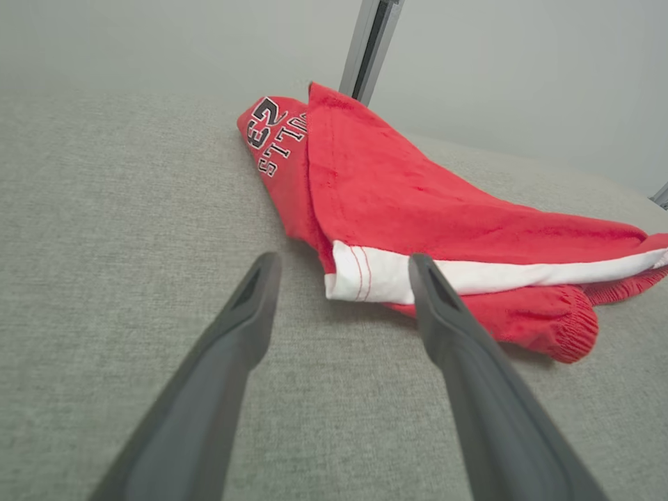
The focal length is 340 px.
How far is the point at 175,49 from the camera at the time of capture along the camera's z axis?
57.7 centimetres

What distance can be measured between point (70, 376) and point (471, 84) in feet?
2.593

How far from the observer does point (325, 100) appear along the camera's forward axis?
0.759 ft

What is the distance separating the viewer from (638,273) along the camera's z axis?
0.227 meters

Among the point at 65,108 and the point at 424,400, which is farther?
the point at 65,108

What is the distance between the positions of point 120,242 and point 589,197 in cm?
45.6

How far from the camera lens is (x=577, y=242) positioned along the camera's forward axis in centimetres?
22.8

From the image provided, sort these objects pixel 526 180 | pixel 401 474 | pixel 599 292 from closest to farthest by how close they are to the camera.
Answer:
pixel 401 474 < pixel 599 292 < pixel 526 180

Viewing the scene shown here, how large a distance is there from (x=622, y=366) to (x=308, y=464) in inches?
7.87

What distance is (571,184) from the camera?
39.8 cm

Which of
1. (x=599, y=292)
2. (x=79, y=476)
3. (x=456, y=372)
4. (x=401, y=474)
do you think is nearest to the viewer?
(x=456, y=372)

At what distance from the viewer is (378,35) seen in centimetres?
61.2

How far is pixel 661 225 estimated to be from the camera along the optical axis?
1.275 ft

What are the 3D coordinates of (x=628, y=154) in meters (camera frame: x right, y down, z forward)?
(0.838, -0.274, 0.898)

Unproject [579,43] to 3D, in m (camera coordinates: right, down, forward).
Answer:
(0.515, -0.437, 0.662)

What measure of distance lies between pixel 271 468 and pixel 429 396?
74 millimetres

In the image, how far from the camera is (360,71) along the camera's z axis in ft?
2.168

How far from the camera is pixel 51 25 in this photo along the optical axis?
0.525 metres

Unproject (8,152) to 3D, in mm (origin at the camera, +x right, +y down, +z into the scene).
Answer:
(-192, -58, 205)

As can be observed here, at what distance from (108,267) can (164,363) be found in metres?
0.057

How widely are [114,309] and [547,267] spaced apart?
225 mm

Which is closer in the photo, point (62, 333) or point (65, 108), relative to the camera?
point (62, 333)

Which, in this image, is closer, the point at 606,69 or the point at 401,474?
the point at 401,474
